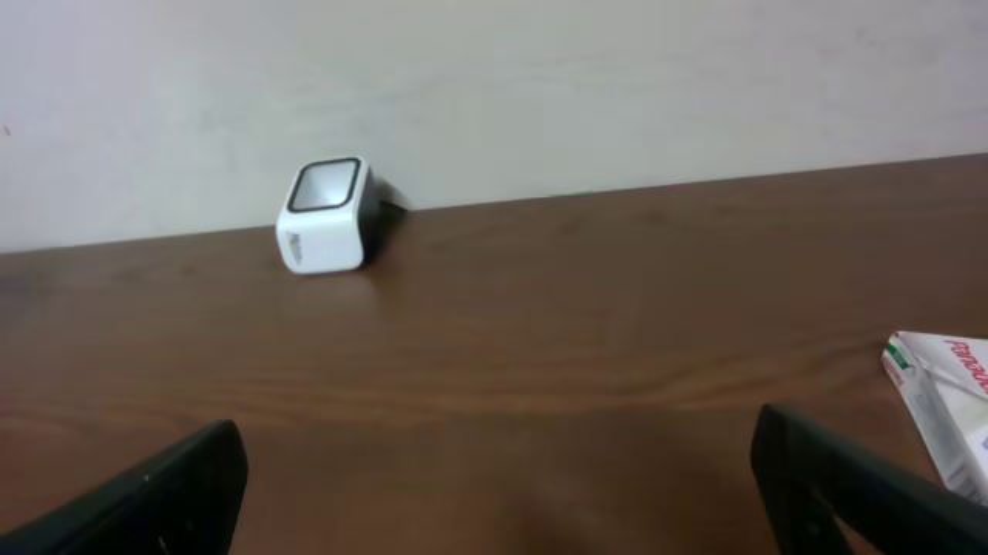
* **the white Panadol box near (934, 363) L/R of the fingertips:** right
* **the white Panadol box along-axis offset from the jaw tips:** 15.1 centimeters
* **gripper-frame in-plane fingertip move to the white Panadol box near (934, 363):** 23.7 centimeters to the right, 8.1 centimeters down
